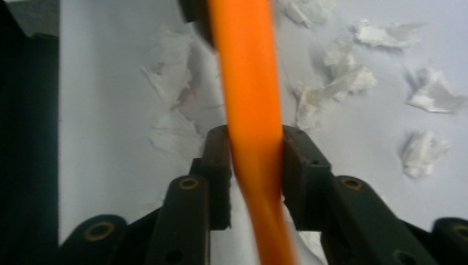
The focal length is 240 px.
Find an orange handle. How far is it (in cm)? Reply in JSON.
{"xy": [240, 17], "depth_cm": 8.1}
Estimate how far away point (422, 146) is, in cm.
19.4
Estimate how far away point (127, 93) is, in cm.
20.9
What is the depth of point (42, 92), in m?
0.207
